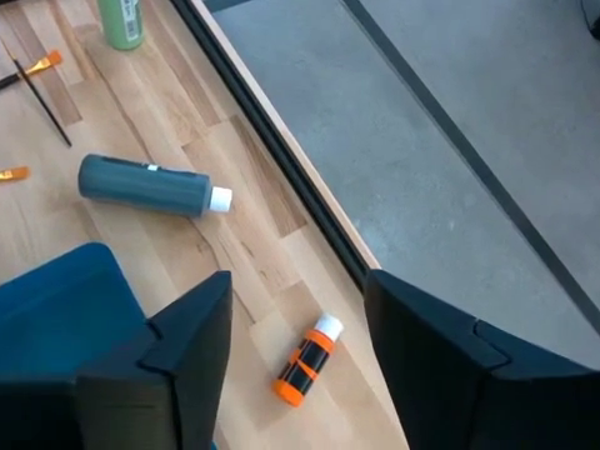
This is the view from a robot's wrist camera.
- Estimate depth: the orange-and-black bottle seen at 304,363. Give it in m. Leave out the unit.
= 0.422
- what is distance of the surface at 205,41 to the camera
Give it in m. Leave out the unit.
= 0.552
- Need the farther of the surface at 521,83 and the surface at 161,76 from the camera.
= surface at 521,83
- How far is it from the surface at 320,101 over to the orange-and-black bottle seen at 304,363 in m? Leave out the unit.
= 1.403
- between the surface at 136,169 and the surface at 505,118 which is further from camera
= surface at 505,118
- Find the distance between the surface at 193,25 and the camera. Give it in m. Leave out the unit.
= 0.559
